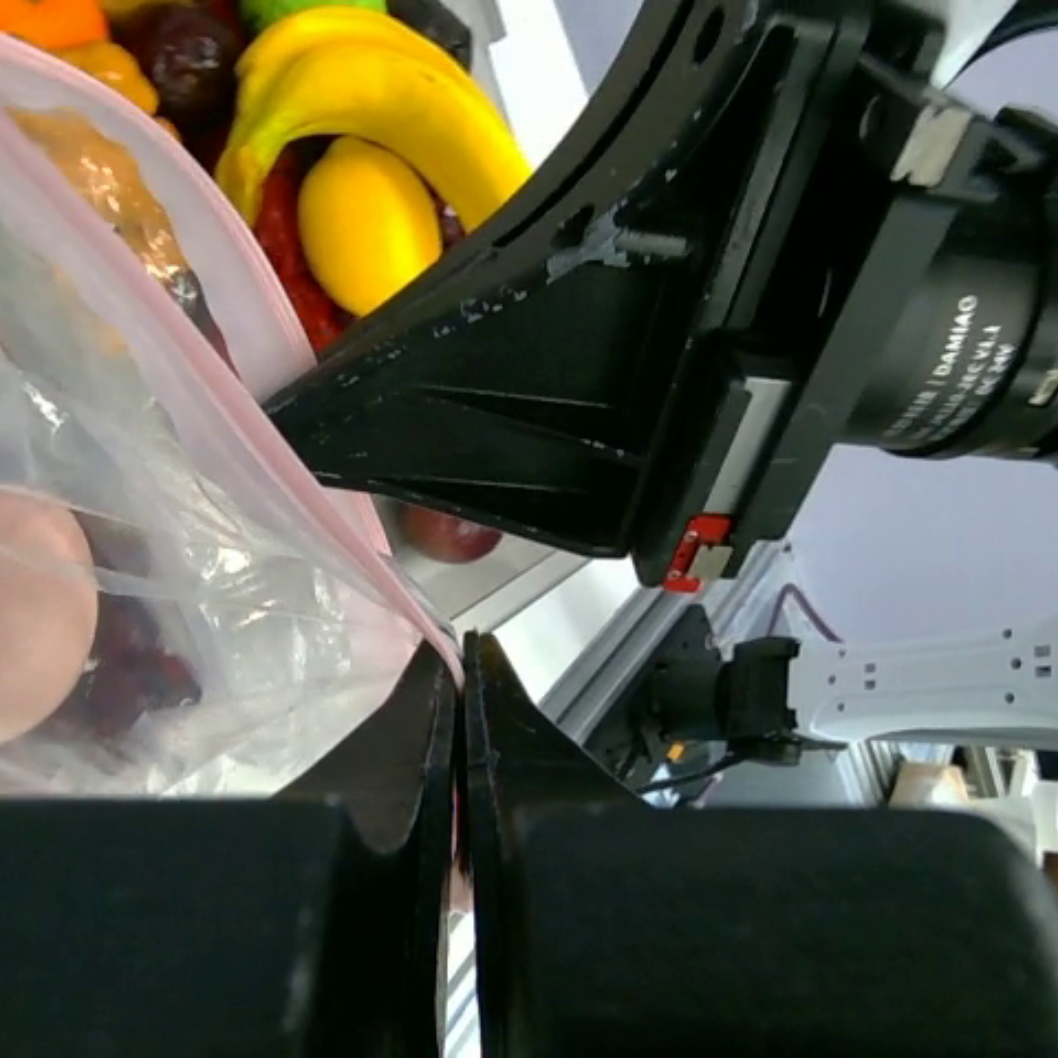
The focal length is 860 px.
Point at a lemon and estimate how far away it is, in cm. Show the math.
Position in the image: (369, 225)
Edges: (309, 264), (418, 174)
Span in the image = √((418 - 309)² + (264 - 174)²) = 141 px
True span ≈ 6.8 cm
Distance from the camera = focal length × true span / span in the image = 860 × 6.8 / 141 = 41.5 cm
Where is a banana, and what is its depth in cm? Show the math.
Position in the image: (382, 98)
Edges: (234, 130), (513, 142)
Span in the image = √((513 - 234)² + (142 - 130)²) = 279 px
True span ≈ 12.2 cm
Distance from the camera = focal length × true span / span in the image = 860 × 12.2 / 279 = 37.6 cm
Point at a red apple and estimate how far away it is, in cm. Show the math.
Position in the image: (441, 538)
Edges: (400, 524), (490, 552)
Span in the image = √((490 - 400)² + (552 - 524)²) = 94 px
True span ≈ 5.4 cm
Distance from the camera = focal length × true span / span in the image = 860 × 5.4 / 94 = 49.4 cm
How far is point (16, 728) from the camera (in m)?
0.18
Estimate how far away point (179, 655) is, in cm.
18.2
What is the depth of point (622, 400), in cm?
17.1
